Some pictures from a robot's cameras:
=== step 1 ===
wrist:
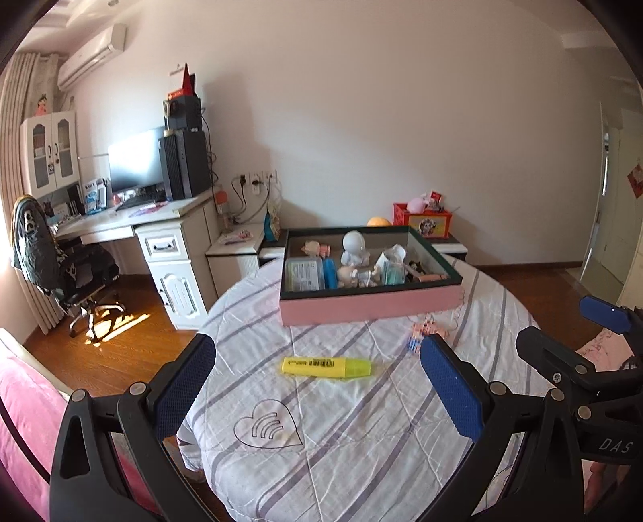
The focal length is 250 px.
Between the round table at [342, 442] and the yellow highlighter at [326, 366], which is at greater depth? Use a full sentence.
As for the round table at [342, 442] and the yellow highlighter at [326, 366], the farther away is the yellow highlighter.

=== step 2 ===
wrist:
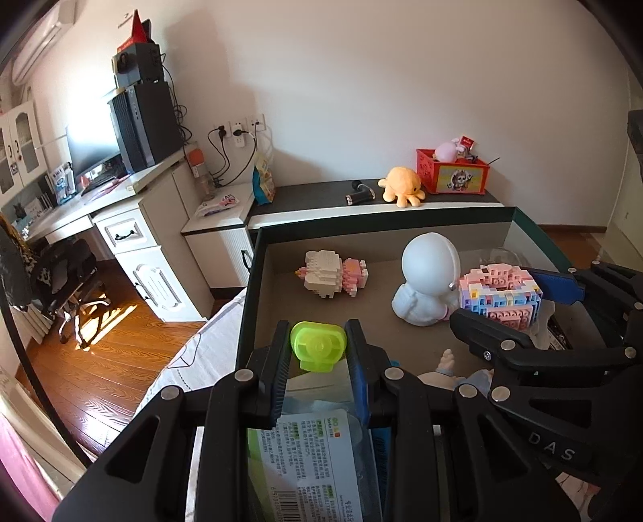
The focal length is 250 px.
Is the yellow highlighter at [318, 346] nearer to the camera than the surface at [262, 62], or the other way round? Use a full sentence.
From the camera's viewpoint, the closer of the surface at [262, 62] and the yellow highlighter at [318, 346] is the yellow highlighter at [318, 346].

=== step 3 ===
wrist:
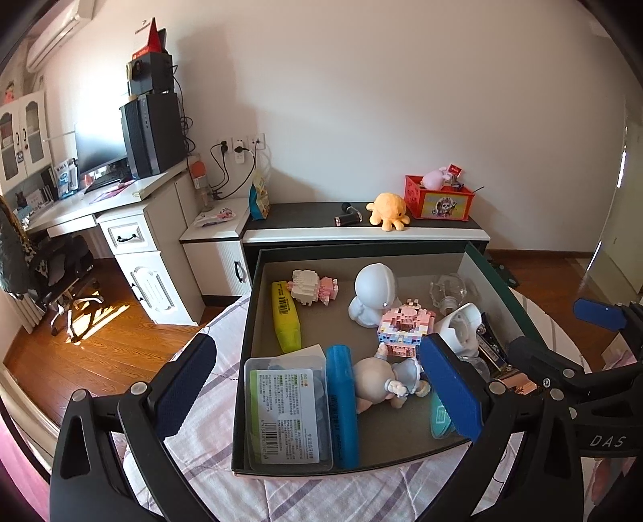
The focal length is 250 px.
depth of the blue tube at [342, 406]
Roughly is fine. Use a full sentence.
The camera depth at the blue tube at [342, 406] is 16 centimetres.

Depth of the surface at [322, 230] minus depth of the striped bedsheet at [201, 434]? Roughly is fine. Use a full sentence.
Subtracting the depth of the striped bedsheet at [201, 434] from that of the surface at [322, 230] gives 88 centimetres.

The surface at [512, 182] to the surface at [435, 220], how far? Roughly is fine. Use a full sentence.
Going straight from the surface at [512, 182] to the surface at [435, 220] covers 77 centimetres.

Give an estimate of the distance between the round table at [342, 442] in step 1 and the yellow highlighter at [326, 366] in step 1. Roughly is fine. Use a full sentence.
The distance of the round table at [342, 442] in step 1 from the yellow highlighter at [326, 366] in step 1 is about 9 centimetres.

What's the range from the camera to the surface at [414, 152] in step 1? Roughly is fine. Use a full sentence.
The surface at [414, 152] in step 1 has a depth from the camera of 134 centimetres.

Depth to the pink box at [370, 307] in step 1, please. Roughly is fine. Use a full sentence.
In camera coordinates, the pink box at [370, 307] in step 1 has a depth of 34 centimetres.

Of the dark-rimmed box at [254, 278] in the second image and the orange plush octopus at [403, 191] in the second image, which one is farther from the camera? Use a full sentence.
When the orange plush octopus at [403, 191] in the second image and the dark-rimmed box at [254, 278] in the second image are compared by camera distance, the farther is the orange plush octopus.

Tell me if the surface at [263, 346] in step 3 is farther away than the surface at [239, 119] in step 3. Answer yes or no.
no

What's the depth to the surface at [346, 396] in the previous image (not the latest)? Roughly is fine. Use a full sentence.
From where the picture was taken, the surface at [346, 396] in the previous image (not the latest) is about 10 centimetres away.

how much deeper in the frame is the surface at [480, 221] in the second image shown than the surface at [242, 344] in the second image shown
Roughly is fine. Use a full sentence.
The difference in camera distance, the surface at [480, 221] in the second image shown minus the surface at [242, 344] in the second image shown, is 9 centimetres.

